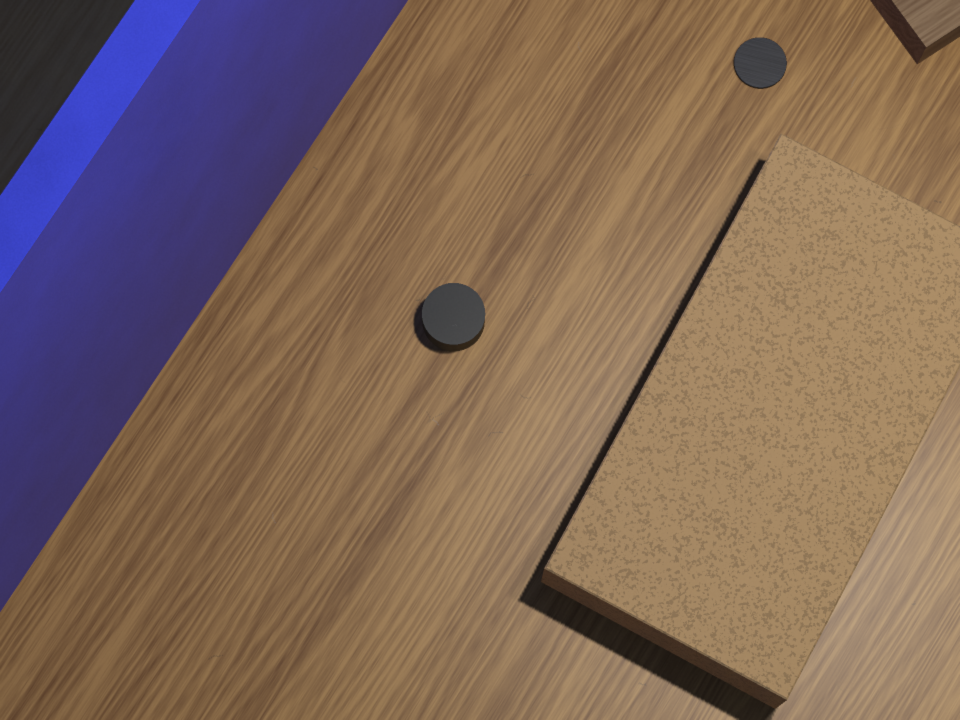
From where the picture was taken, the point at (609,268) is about 1.3m away.
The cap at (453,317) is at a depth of 1.3m.
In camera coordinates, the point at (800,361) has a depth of 1.2m.
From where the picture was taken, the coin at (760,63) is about 1.3m away.
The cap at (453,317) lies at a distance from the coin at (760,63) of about 0.2m.
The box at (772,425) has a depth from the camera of 1.2m.
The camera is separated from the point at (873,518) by 1.2m.
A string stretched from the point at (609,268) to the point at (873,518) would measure 0.2m.
